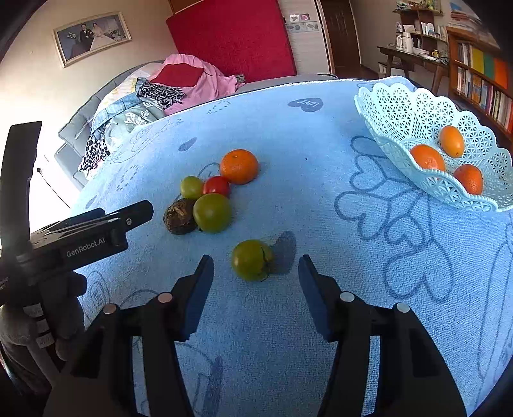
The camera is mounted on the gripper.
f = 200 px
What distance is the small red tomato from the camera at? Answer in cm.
18.8
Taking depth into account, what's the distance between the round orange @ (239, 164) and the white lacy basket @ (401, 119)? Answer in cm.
21.8
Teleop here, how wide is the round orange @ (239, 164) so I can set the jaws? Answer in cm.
3.9
